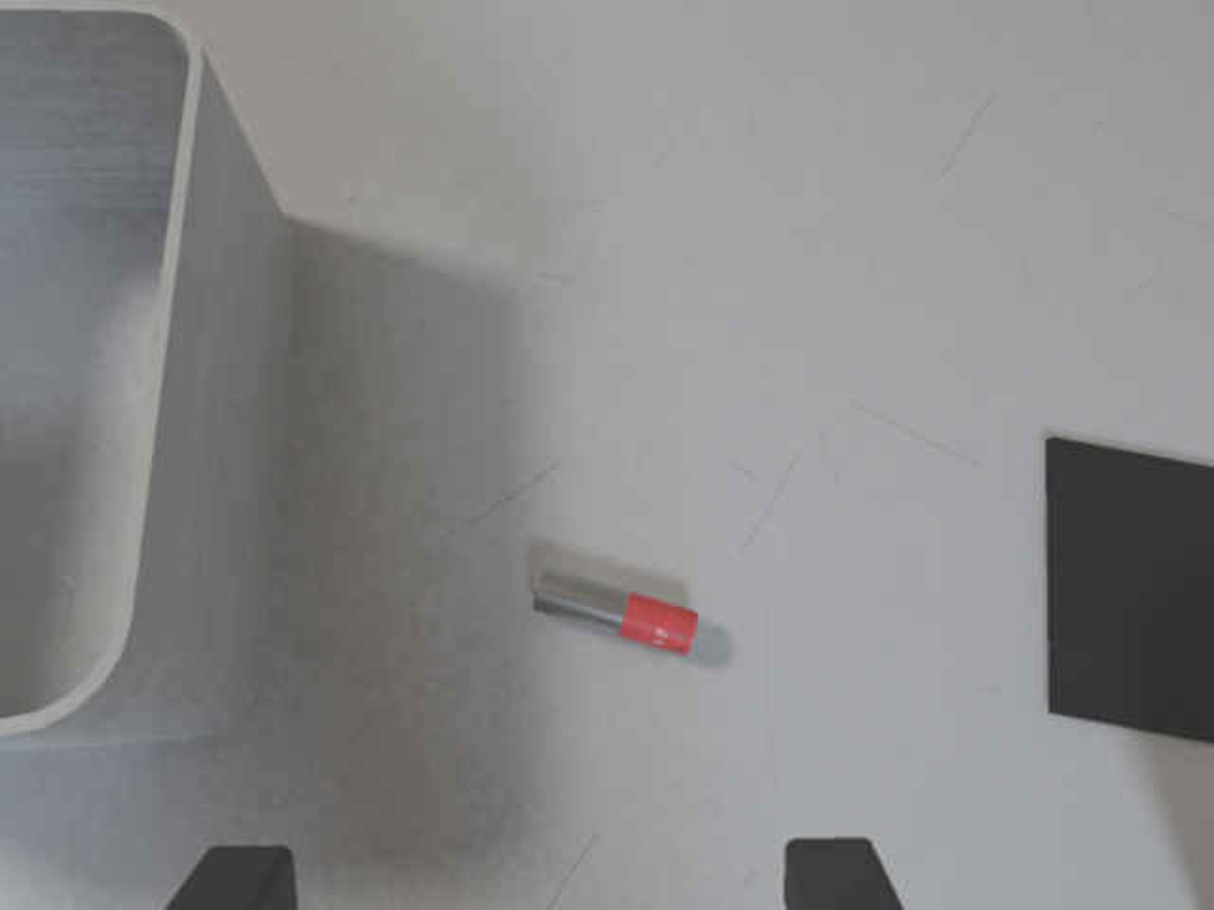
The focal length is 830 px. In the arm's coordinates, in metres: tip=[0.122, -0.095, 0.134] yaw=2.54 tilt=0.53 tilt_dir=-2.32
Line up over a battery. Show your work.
Battery: pixel (615, 611)
Going straight down, the gripper lands at: (541, 799)
Gap right in the image ≈ 0.021 m
Gap up in the image ≈ 0.054 m
Image right, in the arm's axes = (cos(yaw), sin(yaw)) = (cos(2.54), sin(2.54)) = (-0.824, 0.566)
Image up, in the arm's axes = (-sin(yaw), cos(yaw)) = (-0.566, -0.824)
Move = gap right × image right + gap up × image up = 0.021 × (-0.824, 0.566) + 0.054 × (-0.566, -0.824) = (-0.048, -0.033) m
New position = tip + move = (0.122, -0.095) + (-0.048, -0.033) = (0.074, -0.128) m
Length of the move = √((-0.048)² + (-0.033)²) = 0.058 m
Already lined up (within 0.02 m)? 0.058 ≥ 0.02, so no
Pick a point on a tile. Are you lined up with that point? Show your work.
Tile: pixel (1129, 588)
Going straight down, the gripper lands at: (541, 799)
Gap right in the image ≈ 0.196 m
Gap up in the image ≈ 0.061 m
Image right, in the arm's axes = (cos(yaw), sin(yaw)) = (cos(2.54), sin(2.54)) = (-0.824, 0.566)
Image up, in the arm's axes = (-sin(yaw), cos(yaw)) = (-0.566, -0.824)
Move = gap right × image right + gap up × image up = 0.196 × (-0.824, 0.566) + 0.061 × (-0.566, -0.824) = (-0.196, 0.061) m
New position = tip + move = (0.122, -0.095) + (-0.196, 0.061) = (-0.074, -0.034) m
Length of the move = √((-0.196)² + 0.061²) = 0.205 m
Lined up (within 0.02 m)? 0.205 ≥ 0.02, so no
